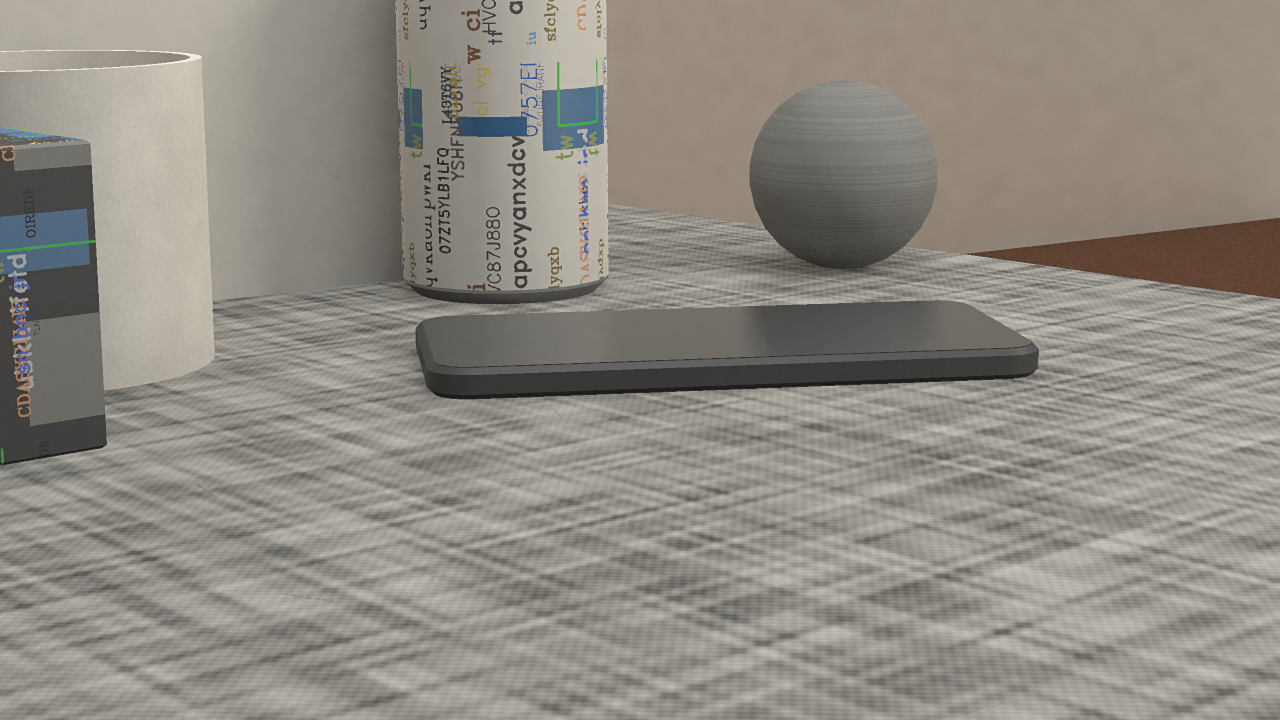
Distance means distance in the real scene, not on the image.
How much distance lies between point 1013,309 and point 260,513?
299 mm

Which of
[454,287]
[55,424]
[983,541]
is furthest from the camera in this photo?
[454,287]

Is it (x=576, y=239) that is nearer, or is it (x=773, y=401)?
(x=773, y=401)

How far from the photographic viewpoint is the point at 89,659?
366 millimetres

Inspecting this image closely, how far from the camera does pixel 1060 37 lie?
16.736 feet

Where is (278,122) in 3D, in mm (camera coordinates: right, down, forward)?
(-114, -75, 708)

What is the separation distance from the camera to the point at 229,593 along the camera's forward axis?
0.401m

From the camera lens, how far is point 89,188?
1.635 ft

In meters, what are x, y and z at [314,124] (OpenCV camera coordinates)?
(-0.104, -0.075, 0.715)

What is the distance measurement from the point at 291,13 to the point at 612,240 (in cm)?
17.1

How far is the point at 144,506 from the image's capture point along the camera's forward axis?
18.12 inches

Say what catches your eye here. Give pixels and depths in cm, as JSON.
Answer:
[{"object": "ball", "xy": [843, 174], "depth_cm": 72.3}]

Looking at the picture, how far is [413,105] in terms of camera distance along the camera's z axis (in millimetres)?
692

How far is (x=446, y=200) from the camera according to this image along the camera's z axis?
689mm

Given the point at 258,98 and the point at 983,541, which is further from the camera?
the point at 258,98

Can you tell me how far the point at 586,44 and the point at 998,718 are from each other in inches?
15.35

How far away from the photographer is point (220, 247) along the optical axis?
704 mm

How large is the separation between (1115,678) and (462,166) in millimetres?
372
